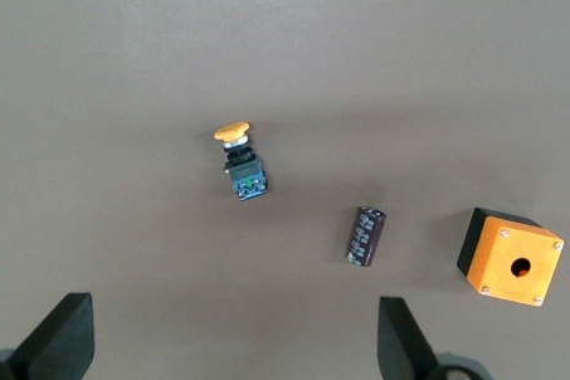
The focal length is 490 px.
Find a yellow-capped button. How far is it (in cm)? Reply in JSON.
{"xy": [232, 132], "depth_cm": 51.2}
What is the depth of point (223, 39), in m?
0.52
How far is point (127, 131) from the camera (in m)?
0.54
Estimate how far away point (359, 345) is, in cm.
58.9
